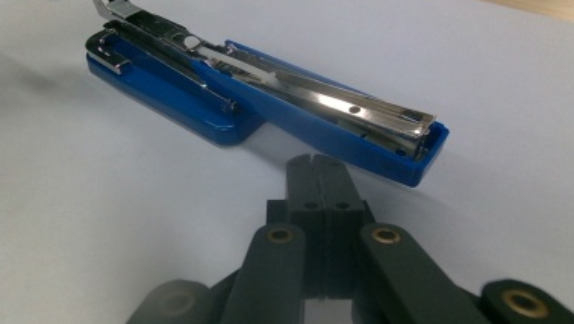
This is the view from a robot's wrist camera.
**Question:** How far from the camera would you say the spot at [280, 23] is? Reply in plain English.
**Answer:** 23.6 cm or so.

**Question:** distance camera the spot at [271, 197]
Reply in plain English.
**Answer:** Estimated at 14.1 cm.

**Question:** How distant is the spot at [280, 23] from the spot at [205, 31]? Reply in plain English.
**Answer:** Close to 5.5 cm.

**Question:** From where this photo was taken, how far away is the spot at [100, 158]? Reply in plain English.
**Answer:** About 16.0 cm from the camera.

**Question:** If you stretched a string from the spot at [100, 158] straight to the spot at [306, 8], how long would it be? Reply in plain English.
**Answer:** The distance is about 18.1 cm.

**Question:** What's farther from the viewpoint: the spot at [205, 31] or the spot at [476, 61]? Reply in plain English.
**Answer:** The farther one is the spot at [205, 31].

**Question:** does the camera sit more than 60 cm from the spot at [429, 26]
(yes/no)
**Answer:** No

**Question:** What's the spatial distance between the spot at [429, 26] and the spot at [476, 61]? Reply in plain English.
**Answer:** Just about 4.5 cm.

